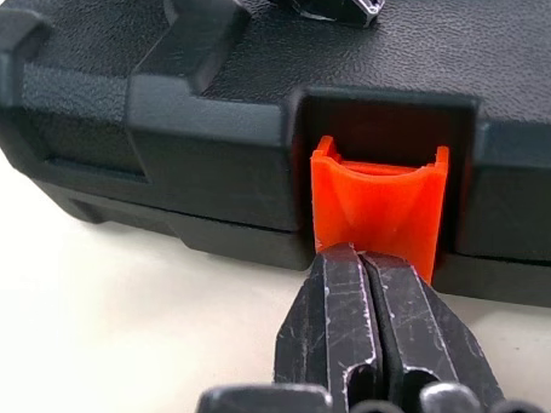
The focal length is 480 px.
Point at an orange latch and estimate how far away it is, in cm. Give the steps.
Position in the image: (378, 208)
Edges: (311, 204), (443, 215)
Span in pixels = sqrt((443 - 311)^2 + (215 - 204)^2) = 132 px
Real span ≈ 2.8 cm
Depth = focal length * real span / span in pixels = 480 * 2.8 / 132 = 10.2 cm
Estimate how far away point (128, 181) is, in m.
0.119
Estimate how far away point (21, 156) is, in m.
0.126
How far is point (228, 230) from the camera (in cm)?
12.4
